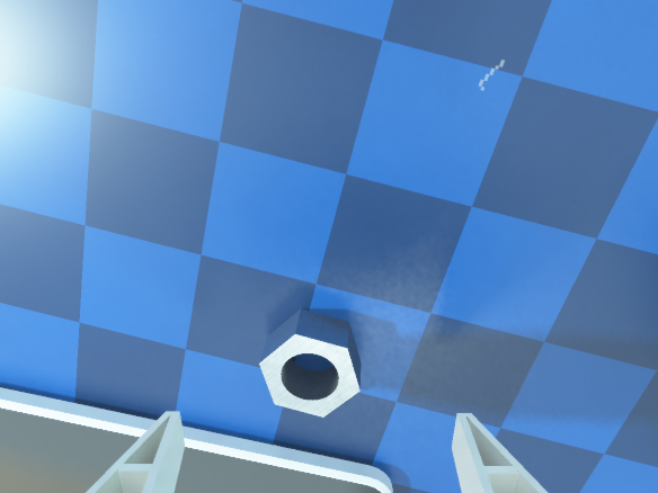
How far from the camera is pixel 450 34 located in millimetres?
131

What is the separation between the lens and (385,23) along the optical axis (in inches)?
5.17

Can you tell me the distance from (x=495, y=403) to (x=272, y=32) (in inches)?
4.94

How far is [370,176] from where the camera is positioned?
5.79 inches

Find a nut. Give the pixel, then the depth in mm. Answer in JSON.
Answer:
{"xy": [310, 383], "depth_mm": 170}

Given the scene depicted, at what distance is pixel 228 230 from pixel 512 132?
0.258 ft

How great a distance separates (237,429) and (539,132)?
13.0 cm

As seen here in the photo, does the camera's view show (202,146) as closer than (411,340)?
Yes

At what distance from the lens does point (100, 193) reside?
155mm

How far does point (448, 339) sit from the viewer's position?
16.7cm

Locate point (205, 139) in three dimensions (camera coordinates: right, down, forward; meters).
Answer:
(-0.032, -0.028, 0.146)

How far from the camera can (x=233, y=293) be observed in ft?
0.542

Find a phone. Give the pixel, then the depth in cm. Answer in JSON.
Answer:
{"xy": [215, 491], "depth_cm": 18.9}

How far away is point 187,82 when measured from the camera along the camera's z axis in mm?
140

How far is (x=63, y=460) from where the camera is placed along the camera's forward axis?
189mm

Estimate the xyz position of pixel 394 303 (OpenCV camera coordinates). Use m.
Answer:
(0.019, 0.016, 0.163)

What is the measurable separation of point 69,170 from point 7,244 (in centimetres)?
3.3
